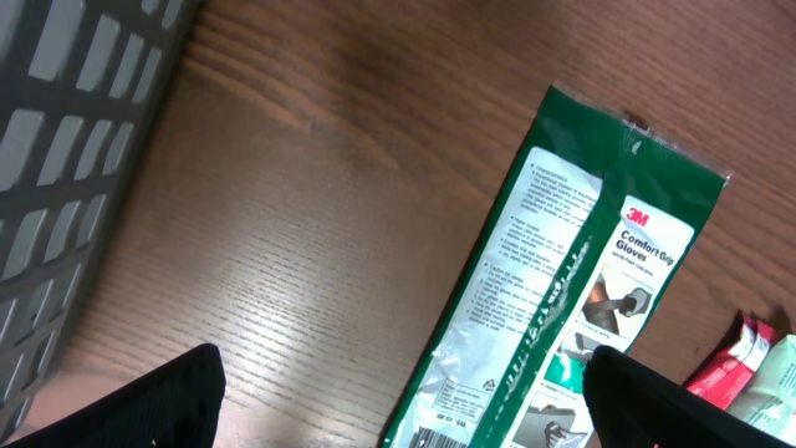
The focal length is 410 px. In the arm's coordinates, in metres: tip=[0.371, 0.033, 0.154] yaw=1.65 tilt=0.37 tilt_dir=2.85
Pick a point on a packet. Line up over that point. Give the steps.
Packet: at (601, 210)
Going straight down, the gripper lands at: (363, 249)
Offset right in the picture ~ 0.149 m
Offset up in the picture ~ 0.026 m
Picture right, in the arm's axes = (cos(yaw), sin(yaw)) = (cos(1.65), sin(1.65)) = (-0.079, 0.997)
Picture up, in the arm's axes = (-sin(yaw), cos(yaw)) = (-0.997, -0.079)
Move = offset right * picture right + offset up * picture up = 0.149 * (-0.079, 0.997) + 0.026 * (-0.997, -0.079) = (-0.038, 0.146) m
New position = tip + move = (0.371, 0.033) + (-0.038, 0.146) = (0.333, 0.179) m
Distance to move = sqrt((-0.038)**2 + 0.146**2) = 0.151 m
Lined up before the move (within 0.02 m)? 0.151 >= 0.02, so no
